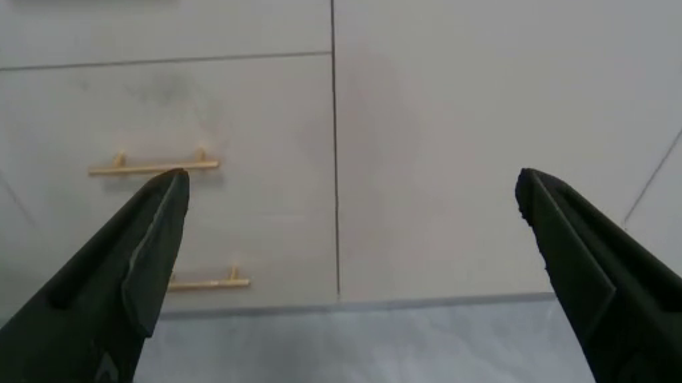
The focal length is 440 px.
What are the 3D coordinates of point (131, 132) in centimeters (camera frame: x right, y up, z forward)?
(-22.5, 6.3, 45.2)

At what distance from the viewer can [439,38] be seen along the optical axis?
1.302ft

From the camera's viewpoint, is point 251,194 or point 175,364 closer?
point 251,194

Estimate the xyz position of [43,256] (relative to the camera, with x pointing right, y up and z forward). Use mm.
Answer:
(-432, -95, 602)

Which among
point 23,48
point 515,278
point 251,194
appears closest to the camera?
point 23,48

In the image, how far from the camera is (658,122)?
49.1 centimetres

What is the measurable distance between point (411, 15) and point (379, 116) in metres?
0.11

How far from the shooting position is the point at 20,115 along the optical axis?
427mm

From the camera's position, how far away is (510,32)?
398 millimetres

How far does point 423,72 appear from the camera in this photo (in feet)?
1.38

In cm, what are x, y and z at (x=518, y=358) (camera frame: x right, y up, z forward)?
(29.7, -28.1, 73.6)

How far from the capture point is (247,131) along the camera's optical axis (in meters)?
0.46

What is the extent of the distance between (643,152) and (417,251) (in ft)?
1.00

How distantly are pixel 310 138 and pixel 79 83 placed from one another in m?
0.23

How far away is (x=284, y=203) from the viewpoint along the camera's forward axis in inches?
21.35

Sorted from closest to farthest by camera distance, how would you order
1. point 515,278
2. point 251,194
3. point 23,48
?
point 23,48, point 251,194, point 515,278

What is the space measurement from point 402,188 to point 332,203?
8.8 centimetres

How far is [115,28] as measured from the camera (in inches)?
14.56

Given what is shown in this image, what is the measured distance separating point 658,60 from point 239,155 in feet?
1.44

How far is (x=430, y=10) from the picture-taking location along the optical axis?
1.239 ft

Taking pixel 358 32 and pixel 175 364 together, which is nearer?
pixel 358 32

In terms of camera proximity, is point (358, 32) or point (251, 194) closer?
point (358, 32)

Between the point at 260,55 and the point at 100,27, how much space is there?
5.55 inches
